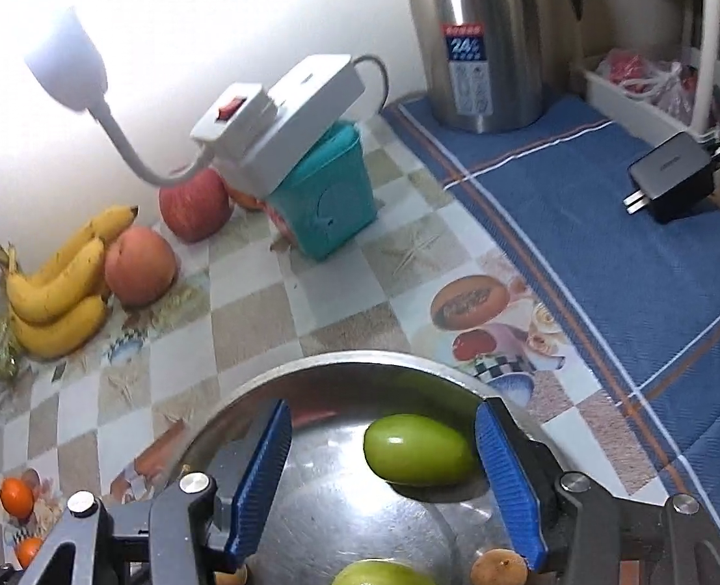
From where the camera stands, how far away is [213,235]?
384 millimetres

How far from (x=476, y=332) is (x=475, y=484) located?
92mm

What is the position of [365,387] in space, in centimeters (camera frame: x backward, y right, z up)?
(-21.5, 0.3, -5.2)

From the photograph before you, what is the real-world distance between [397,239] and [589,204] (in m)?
0.157

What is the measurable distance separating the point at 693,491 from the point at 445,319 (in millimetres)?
187

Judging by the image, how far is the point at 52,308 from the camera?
31.8 cm

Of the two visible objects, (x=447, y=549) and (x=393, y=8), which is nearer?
(x=447, y=549)

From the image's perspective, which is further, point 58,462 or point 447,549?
point 58,462

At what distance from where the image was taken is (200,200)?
1.156 feet

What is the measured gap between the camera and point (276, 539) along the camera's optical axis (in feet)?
0.628

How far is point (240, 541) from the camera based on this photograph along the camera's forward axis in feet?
0.210

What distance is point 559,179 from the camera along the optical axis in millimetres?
297

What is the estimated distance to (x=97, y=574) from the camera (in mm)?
47

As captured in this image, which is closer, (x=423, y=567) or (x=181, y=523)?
(x=181, y=523)

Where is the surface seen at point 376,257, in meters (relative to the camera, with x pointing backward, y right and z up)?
(-0.298, 0.013, 0.026)

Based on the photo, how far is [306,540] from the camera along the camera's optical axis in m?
0.188

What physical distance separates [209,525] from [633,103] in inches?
20.08
